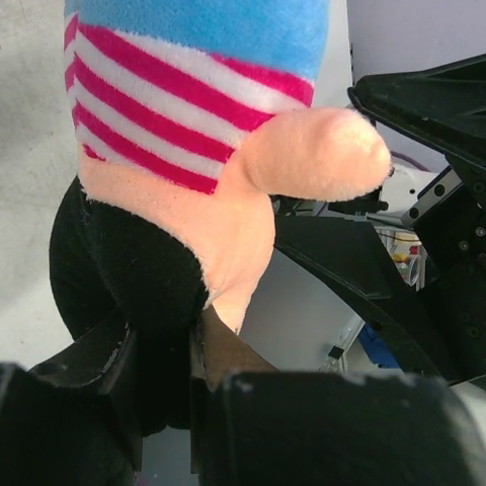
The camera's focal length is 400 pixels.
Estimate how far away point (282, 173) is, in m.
0.104
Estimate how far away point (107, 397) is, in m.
0.062
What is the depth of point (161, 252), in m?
0.110
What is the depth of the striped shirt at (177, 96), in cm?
10.0
